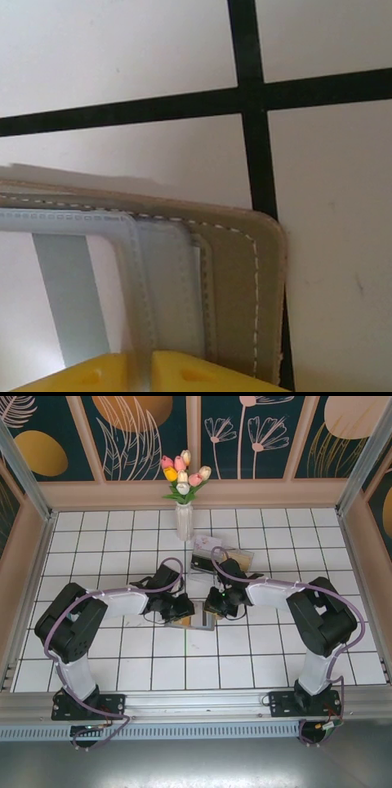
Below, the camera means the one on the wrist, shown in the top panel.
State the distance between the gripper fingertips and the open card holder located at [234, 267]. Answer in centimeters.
roughly 3.2 cm
